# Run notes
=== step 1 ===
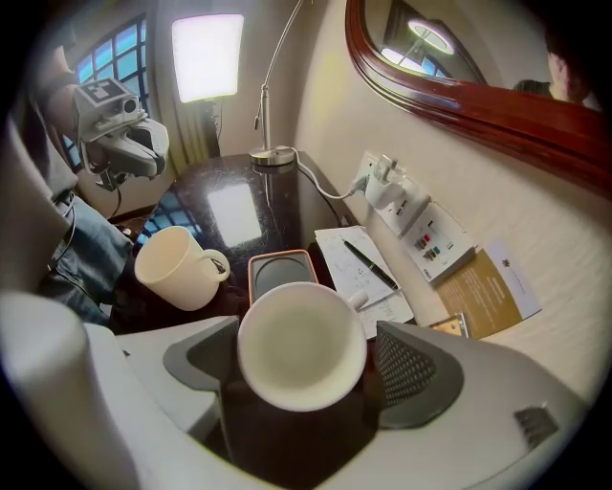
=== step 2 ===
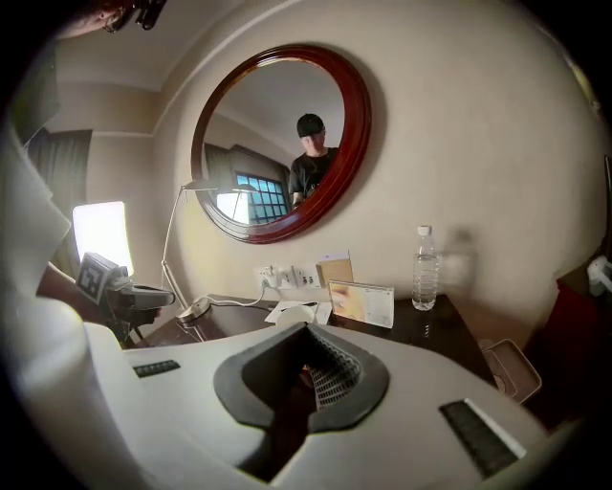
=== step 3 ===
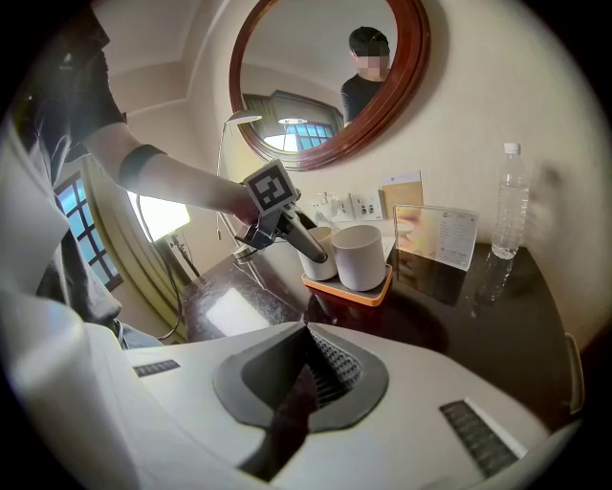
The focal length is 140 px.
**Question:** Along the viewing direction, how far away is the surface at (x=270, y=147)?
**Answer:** About 49.8 cm.

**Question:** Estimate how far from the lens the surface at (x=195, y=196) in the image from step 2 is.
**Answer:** About 63.3 cm.

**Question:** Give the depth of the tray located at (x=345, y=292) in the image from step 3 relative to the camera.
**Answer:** About 25.0 cm.

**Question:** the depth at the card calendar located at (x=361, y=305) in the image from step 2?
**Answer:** About 33.6 cm.

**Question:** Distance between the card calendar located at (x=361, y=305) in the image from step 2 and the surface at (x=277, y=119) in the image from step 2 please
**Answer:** About 60.2 cm.

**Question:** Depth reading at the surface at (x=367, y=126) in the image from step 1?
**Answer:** About 25.3 cm.

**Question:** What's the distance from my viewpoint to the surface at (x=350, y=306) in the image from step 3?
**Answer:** About 24.1 cm.

